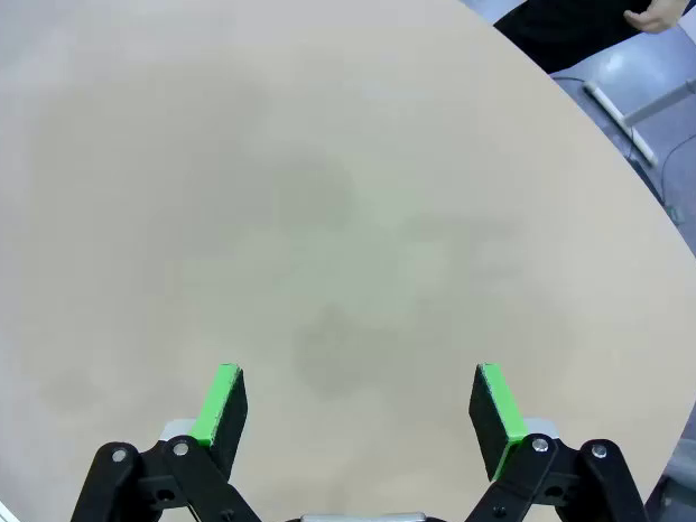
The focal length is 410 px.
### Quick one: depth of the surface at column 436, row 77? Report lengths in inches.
11.9

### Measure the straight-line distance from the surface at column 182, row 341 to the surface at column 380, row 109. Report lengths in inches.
8.4

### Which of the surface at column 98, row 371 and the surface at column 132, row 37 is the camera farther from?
surface at column 132, row 37

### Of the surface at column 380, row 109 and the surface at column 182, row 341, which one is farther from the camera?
surface at column 380, row 109

